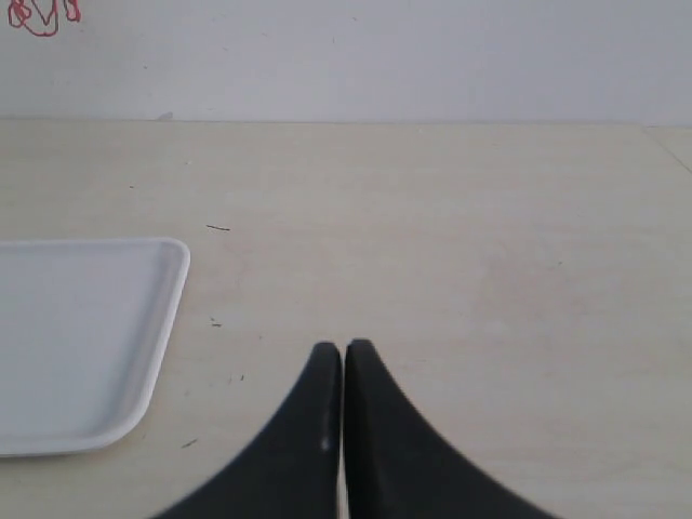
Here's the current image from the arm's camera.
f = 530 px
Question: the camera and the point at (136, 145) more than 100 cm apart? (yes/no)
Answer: No.

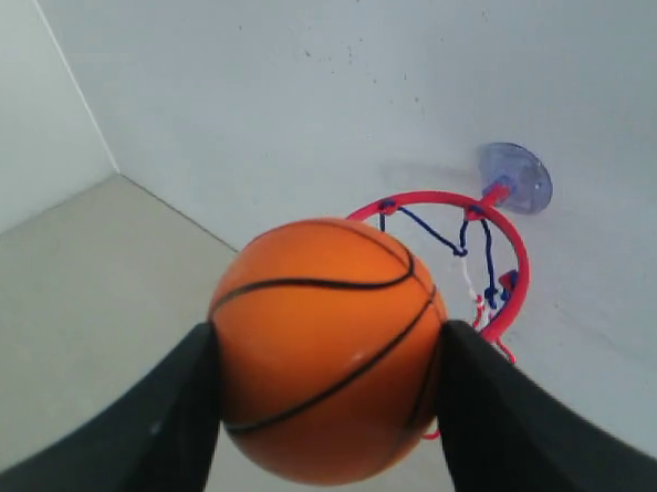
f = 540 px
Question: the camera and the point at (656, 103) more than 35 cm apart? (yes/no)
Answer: No.

